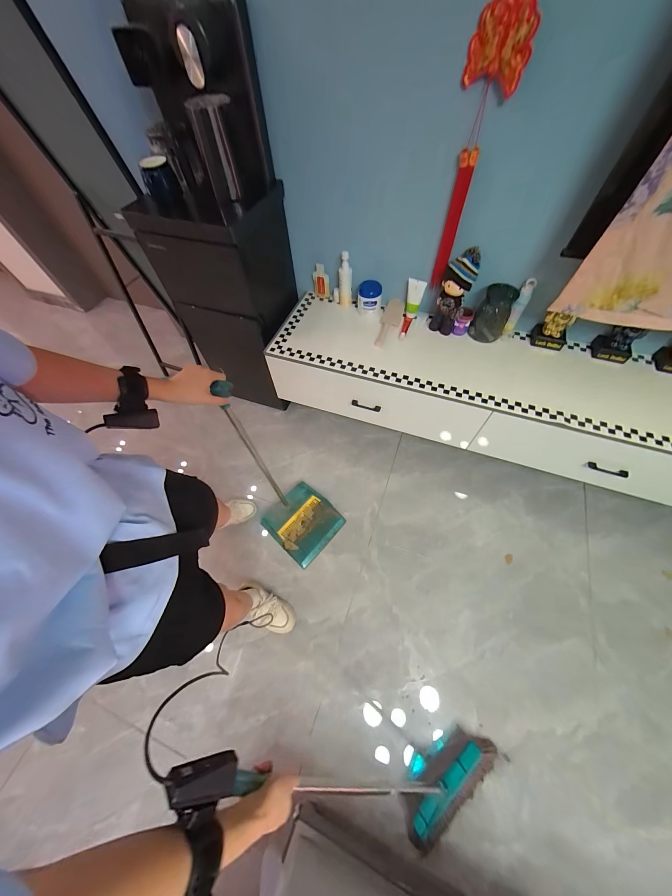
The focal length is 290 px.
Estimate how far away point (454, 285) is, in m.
0.937
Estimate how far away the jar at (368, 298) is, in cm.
111.0
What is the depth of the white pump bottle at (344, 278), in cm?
109.8
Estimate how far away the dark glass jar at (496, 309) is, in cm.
103.5
